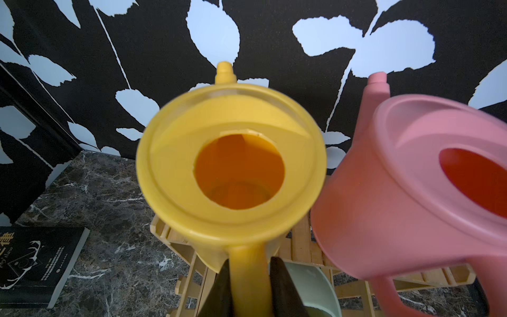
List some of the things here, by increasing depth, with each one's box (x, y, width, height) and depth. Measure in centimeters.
1. wooden rack: [150, 215, 326, 102], 17.7 cm
2. pale green container: [285, 262, 57, 55], 19.1 cm

